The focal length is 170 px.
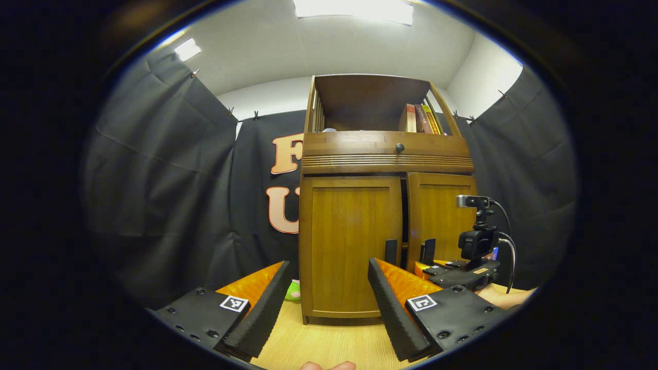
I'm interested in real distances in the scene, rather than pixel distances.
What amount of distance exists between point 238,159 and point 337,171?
91.5 cm

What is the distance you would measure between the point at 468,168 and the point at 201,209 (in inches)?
47.24

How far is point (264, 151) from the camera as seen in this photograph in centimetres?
108.9

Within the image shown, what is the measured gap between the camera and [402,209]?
42.3cm

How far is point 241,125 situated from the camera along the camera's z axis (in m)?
1.131

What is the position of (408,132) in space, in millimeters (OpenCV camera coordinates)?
(261, -198, 460)

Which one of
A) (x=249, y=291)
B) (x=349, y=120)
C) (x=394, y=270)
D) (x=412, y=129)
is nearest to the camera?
(x=249, y=291)

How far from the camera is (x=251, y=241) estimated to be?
3.094 feet

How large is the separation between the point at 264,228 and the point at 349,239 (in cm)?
78.2

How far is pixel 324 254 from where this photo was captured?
0.400 m

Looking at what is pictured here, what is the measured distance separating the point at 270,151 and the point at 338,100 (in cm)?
61.0

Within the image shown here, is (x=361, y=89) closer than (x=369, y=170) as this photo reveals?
No

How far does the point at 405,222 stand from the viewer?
0.416 m

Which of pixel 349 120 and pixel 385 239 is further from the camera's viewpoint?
pixel 349 120

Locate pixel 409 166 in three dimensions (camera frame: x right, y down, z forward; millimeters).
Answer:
(236, -66, 430)

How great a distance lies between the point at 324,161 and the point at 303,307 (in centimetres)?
51.0

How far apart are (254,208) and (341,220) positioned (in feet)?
2.664

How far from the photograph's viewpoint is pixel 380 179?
435mm

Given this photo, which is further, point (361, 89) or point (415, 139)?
point (361, 89)

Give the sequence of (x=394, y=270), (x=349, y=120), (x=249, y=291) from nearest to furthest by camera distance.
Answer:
(x=249, y=291), (x=394, y=270), (x=349, y=120)

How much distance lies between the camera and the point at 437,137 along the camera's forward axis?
444 mm

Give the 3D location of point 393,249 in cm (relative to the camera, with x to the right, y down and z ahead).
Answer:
(16.5, 18.1, 36.7)

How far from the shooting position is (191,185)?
633 millimetres
